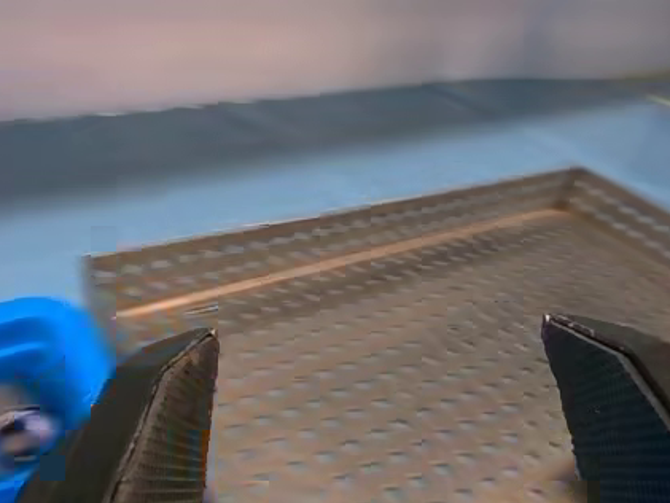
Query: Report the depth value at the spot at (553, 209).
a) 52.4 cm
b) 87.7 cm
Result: a
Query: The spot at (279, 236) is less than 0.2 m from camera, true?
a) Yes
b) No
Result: b
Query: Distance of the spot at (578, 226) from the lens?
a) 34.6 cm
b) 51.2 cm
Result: b
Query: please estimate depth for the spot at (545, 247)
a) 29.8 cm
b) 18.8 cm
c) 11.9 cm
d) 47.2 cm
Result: d
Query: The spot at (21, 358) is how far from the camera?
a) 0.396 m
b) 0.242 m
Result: b
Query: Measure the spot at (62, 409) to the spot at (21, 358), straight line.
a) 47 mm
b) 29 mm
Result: b
